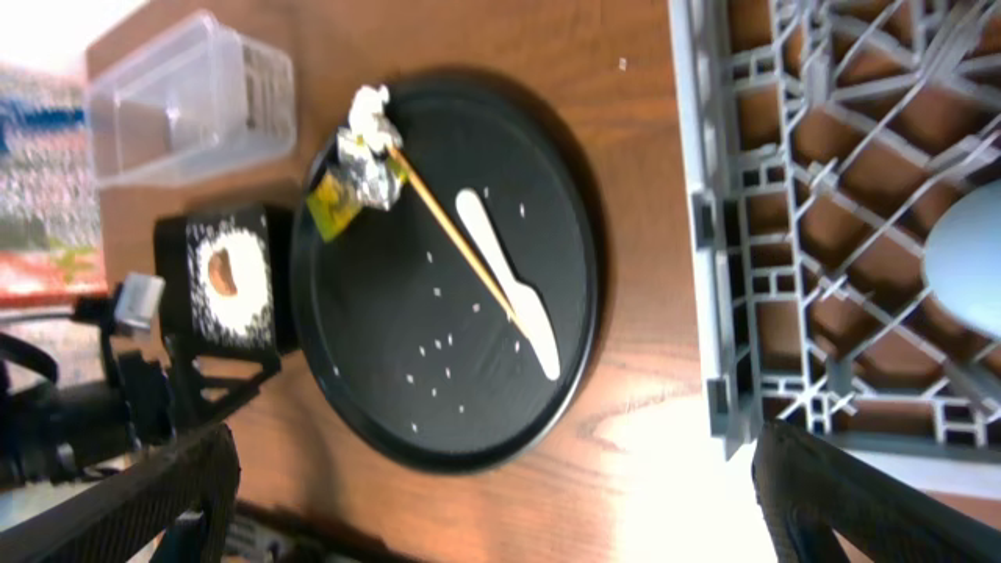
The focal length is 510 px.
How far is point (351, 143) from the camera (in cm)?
47.4
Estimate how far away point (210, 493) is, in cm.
8.4
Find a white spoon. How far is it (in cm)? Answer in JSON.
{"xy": [526, 304], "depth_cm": 41.9}
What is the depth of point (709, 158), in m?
0.280
